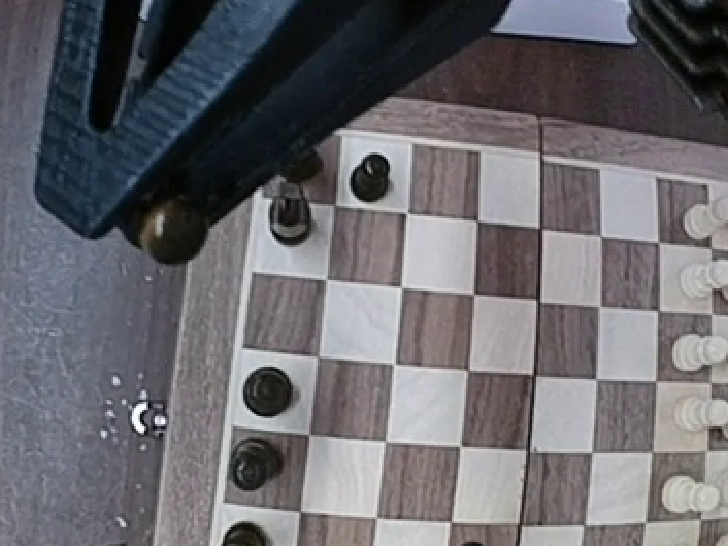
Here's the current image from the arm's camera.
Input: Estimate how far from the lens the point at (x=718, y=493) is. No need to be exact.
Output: ~28 centimetres
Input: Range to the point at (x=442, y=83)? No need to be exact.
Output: ~33 centimetres
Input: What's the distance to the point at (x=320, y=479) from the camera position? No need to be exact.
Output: ~26 centimetres
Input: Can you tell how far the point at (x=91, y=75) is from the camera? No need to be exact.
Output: ~9 centimetres
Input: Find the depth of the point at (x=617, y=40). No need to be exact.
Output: ~34 centimetres
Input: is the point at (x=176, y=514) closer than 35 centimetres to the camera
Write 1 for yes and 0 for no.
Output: 1
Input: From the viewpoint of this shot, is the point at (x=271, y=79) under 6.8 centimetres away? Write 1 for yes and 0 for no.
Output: 0
